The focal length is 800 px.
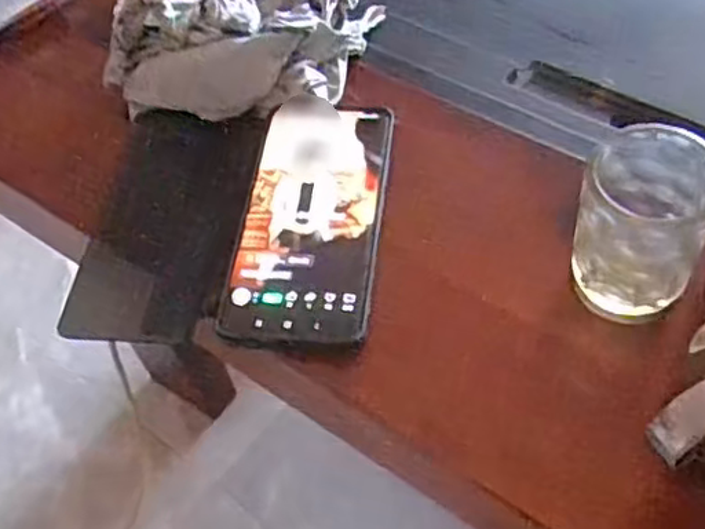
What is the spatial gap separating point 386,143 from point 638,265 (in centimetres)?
16.1

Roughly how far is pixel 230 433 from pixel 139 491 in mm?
137

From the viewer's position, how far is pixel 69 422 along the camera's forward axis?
114.2 cm

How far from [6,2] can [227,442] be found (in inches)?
27.62

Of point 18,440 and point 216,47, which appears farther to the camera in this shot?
point 18,440

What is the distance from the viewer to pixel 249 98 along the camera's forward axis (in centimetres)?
47.8

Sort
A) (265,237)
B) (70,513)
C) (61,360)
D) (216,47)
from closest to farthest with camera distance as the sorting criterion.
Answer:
(265,237) → (216,47) → (70,513) → (61,360)

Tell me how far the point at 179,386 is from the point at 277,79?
2.454ft

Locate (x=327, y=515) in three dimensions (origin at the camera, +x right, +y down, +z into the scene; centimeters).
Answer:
(-3.3, 32.6, 104.0)

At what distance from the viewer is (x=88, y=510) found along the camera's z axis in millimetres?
1073

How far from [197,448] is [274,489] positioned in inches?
4.90

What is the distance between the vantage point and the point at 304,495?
3.464 feet

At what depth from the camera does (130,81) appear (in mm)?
501

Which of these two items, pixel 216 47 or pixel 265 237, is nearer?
pixel 265 237

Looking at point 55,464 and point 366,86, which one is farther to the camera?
point 55,464

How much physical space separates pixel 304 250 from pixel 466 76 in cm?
17.7

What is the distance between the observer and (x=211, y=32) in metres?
0.480

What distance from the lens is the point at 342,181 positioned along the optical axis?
0.444 metres

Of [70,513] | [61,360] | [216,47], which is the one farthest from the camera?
[61,360]

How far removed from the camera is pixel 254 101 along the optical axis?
0.480 meters

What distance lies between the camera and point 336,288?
0.407 metres

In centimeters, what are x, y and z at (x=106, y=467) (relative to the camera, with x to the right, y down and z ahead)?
(-33.3, 27.5, 110.3)

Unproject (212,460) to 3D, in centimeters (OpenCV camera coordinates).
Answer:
(-18.9, 26.5, 109.4)
